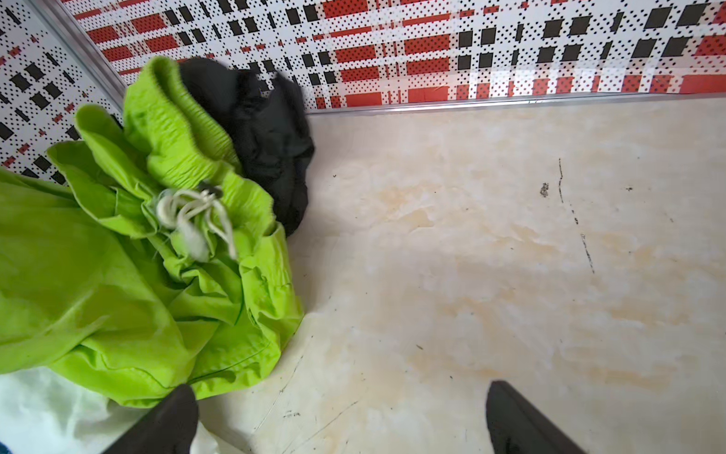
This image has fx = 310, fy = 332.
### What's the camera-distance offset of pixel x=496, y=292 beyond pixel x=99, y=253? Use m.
0.076

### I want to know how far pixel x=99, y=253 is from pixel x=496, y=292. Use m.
0.349

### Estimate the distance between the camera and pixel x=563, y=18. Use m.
0.423

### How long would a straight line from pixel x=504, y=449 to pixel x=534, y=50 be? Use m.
0.514

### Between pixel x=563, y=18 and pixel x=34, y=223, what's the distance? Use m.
0.596

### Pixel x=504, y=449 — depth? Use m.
0.089

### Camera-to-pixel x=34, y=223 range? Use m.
0.208

